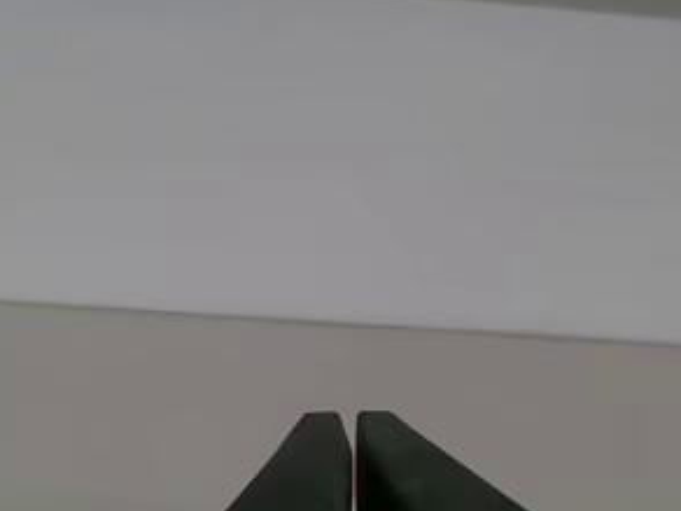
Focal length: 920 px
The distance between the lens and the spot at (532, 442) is 607 millimeters.
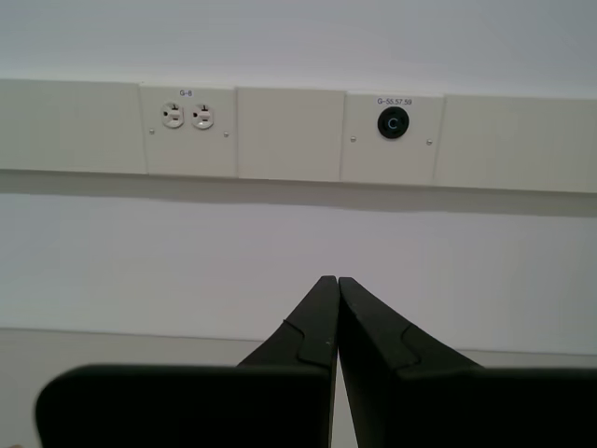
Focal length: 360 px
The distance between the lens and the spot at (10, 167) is 540 millimeters.
